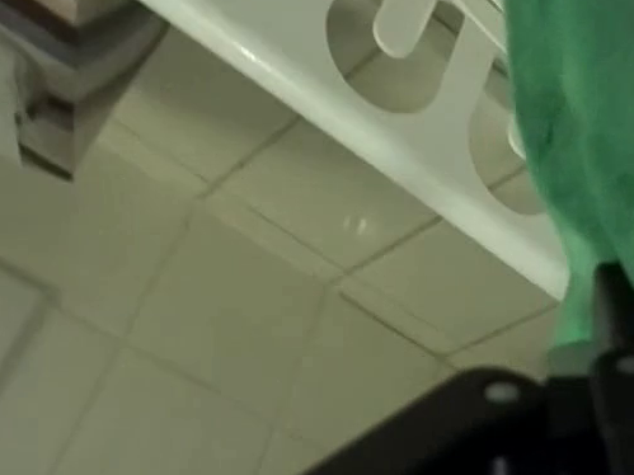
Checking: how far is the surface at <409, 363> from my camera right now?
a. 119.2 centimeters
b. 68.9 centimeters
b

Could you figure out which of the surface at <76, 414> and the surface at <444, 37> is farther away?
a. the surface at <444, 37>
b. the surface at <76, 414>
b

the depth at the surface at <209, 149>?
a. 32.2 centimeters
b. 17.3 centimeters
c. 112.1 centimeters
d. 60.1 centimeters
d

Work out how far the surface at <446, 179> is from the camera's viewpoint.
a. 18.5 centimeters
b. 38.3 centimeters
b

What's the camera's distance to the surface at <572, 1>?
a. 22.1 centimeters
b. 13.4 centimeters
b

